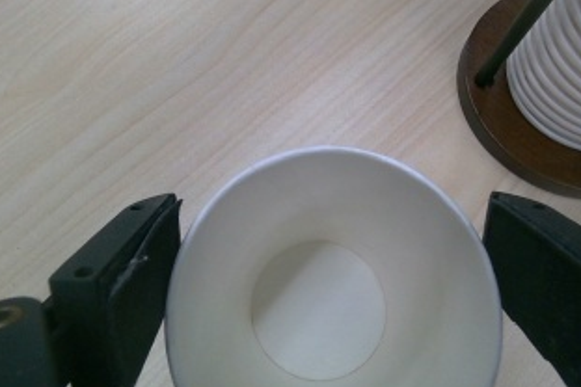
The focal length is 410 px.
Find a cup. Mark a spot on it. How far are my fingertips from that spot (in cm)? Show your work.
Where the fingertips would meet: at (327, 216), depth ≈ 11.4 cm
Cup: at (326, 281), depth ≈ 16.2 cm
Forward = object depth - fingertip depth = 16.2 - 11.4 = 4.8 cm
Right of the fingertips ≈ 0.4 cm
Down from the fingertips ≈ 2.9 cm
Total distance = sqrt(forward^2 + right^2 + down^2) = sqrt(4.8^2 + 0.4^2 + 2.9^2) = 5.6 cm
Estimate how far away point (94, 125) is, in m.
0.186
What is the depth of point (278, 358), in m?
0.154
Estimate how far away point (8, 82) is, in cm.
19.4
